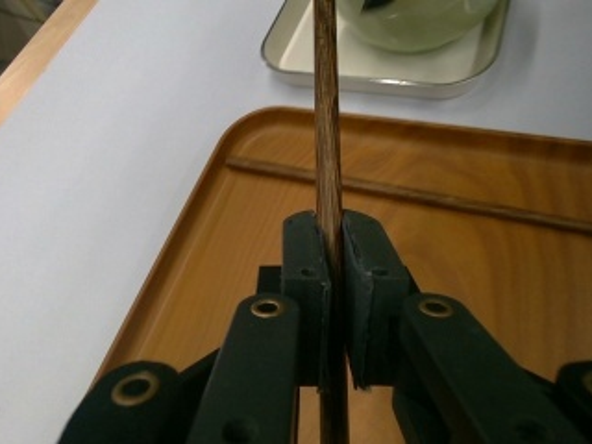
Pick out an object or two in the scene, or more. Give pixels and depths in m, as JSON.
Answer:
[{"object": "chopstick", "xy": [324, 139], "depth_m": 0.092}, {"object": "wooden tray", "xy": [200, 230], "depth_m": 0.233}, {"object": "cream dish", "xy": [385, 71], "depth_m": 0.258}]

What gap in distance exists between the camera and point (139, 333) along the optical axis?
0.688ft

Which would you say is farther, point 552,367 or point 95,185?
point 95,185

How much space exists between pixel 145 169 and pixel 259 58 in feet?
0.383

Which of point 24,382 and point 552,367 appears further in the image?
point 24,382

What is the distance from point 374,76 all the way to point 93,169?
205 mm

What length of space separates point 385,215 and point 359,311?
0.451 feet

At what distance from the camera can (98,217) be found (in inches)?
10.30

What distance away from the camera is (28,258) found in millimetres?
260

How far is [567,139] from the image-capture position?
0.639ft

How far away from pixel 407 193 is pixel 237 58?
176 mm

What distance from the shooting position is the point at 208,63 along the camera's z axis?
307 millimetres

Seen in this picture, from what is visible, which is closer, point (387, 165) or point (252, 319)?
point (252, 319)

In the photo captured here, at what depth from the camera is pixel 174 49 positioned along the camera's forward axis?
32.7 centimetres

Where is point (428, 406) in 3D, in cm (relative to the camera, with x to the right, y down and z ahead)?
(2.2, 3.1, 6.8)

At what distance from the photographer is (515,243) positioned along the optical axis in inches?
7.41

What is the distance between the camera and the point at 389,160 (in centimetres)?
22.6

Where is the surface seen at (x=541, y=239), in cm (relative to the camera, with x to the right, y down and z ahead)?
(11.3, 0.8, 18.6)
